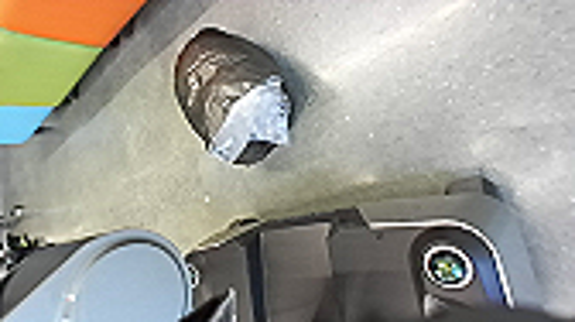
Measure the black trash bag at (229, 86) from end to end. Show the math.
Physical span ≈ 35.1 cm
Edge pixels: (195, 35), (271, 149)
Span in pixels = √((271 − 195)² + (149 − 35)²) = 137 px
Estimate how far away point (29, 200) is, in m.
2.241
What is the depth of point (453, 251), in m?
0.371
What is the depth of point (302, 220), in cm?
60.5
